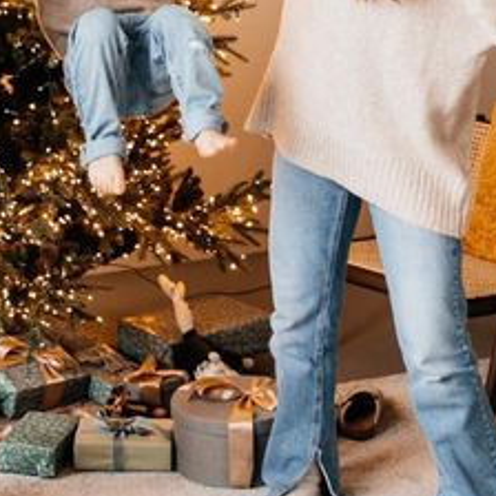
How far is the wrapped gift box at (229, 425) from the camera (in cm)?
326.4
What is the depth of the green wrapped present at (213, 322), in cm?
394.3
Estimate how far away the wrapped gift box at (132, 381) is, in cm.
360.7
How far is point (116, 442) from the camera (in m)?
3.328
